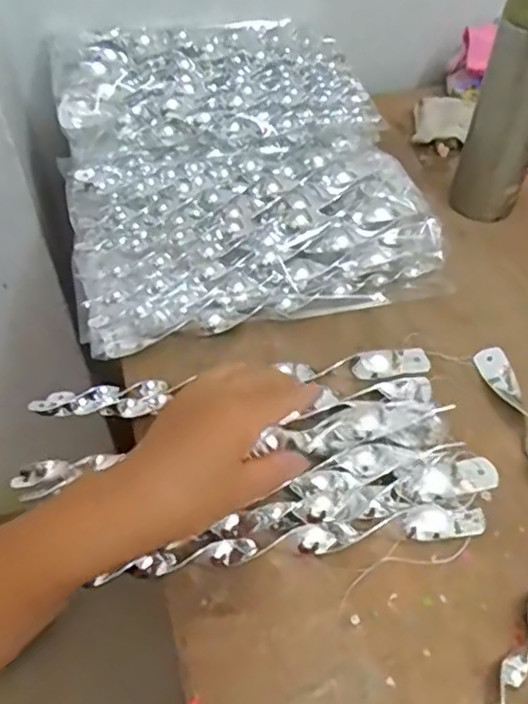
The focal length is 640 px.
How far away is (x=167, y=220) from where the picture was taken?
519 mm

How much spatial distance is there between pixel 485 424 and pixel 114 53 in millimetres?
487

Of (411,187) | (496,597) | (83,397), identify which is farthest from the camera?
(411,187)

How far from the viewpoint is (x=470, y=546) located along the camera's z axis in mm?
426

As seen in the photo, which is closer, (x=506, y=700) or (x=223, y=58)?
(x=506, y=700)

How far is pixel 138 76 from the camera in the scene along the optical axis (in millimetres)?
606

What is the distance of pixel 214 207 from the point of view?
534 millimetres

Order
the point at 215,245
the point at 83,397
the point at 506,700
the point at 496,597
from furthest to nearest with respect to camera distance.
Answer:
the point at 215,245 → the point at 83,397 → the point at 496,597 → the point at 506,700

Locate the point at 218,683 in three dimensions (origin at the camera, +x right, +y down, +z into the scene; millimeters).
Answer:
(-25, 187, 369)

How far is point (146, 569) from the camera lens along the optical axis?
39.8 centimetres

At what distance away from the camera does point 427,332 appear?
0.54 m

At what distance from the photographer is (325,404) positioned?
47.0 cm

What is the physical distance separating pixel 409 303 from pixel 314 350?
9.7cm

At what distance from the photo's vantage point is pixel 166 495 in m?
0.33

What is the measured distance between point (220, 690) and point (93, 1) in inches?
36.48

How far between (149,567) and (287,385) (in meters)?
0.14

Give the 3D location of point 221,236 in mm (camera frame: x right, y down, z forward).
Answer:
(-35, -95, 522)

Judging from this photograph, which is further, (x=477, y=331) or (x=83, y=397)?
(x=477, y=331)

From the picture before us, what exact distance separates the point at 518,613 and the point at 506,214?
1.354ft

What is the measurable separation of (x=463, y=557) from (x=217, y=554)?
0.529ft

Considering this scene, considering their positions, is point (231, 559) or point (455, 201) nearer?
point (231, 559)

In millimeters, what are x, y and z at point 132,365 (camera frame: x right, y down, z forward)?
(-106, 10, 523)

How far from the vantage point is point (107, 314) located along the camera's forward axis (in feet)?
1.63
